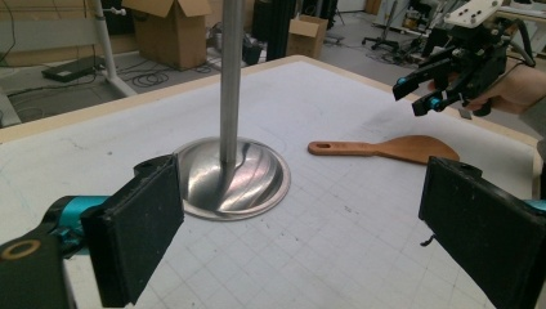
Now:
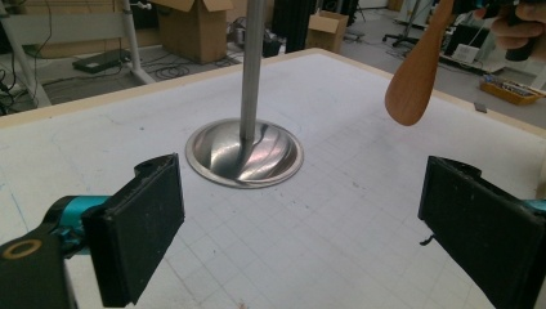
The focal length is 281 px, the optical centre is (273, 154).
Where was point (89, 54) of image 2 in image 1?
[60, 62]
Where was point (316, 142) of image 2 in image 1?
[303, 161]
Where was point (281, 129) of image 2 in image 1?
[265, 147]
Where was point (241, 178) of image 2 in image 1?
[222, 209]
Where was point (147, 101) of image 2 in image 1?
[116, 120]
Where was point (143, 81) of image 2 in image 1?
[119, 90]
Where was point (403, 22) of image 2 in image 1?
[381, 25]
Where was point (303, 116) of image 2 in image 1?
[288, 131]
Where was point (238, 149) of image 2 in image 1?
[218, 175]
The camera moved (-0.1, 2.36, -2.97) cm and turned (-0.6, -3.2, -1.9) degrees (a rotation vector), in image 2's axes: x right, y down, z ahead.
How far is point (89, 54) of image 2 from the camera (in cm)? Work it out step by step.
Match in image 1: (60, 62)
Lens distortion: small
With the camera's turn undone = (60, 62) rotated by (0.6, 3.2, 1.9) degrees = (86, 56)
Disparity in x = 86 − 89 = -3 px, too small to triangulate
Depth by eye ≈ 214.8 cm
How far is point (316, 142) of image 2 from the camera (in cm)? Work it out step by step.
Match in image 1: (303, 161)
Lens distortion: small
With the camera's turn undone = (303, 161) rotated by (0.6, 3.2, 1.9) degrees = (319, 159)
Disparity in y = 159 − 142 = 17 px
Pixels from centre = 159 − 154 = 5 px
Depth = (focal length × move down − pixels from centre × move ahead) ÷ disparity = (281 × 2.36 − 5 × (-2.97)) ÷ 17 = (663.16 − (-14.85)) ÷ 17 = 678.01 ÷ 17 = 39.9 cm
